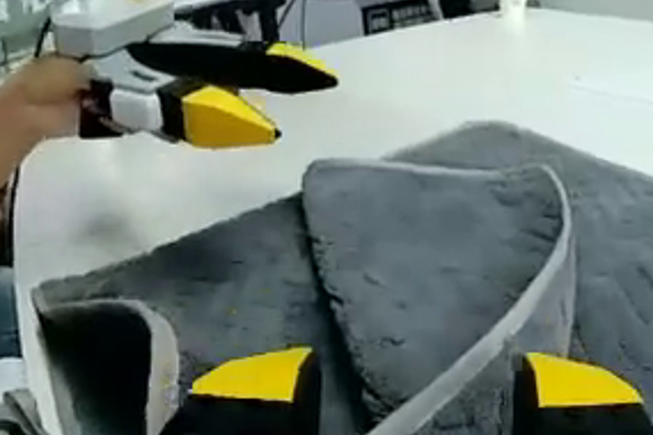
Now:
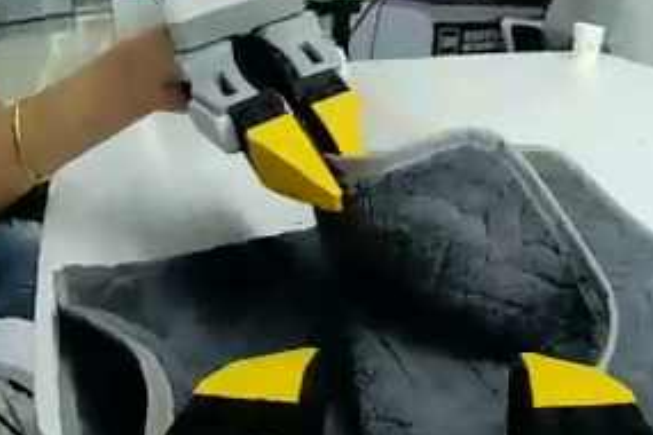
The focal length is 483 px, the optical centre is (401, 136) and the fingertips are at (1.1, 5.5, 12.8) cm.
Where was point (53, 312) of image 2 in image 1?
[37, 326]
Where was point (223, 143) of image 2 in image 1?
[157, 123]
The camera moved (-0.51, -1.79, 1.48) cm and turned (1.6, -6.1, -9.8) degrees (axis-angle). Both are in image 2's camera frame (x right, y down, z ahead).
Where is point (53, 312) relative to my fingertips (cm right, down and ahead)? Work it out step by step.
Same point in image 1: (37, 326)
Lens distortion: too large to triangulate
Depth by eye ≈ 19.9 cm
Right of the camera ≈ -18.9 cm
Down from the camera ≈ 9.5 cm
From the fingertips = (right, down, depth) - fingertips = (-18.9, 9.5, 19.9) - (1.1, 5.5, 12.8) = (-20.0, 4.0, 7.1) cm
Between the fingers? no
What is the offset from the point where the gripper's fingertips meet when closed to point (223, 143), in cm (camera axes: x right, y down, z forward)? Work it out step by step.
Same point in image 1: (157, 123)
Lens distortion: too large to triangulate
Depth by eye ≈ 20.8 cm
Right of the camera ≈ -8.1 cm
Down from the camera ≈ 0.3 cm
From the fingertips = (right, down, depth) - fingertips = (-8.1, 0.3, 20.8) - (1.1, 5.5, 12.8) = (-9.2, -5.2, 8.0) cm
Between the fingers? no
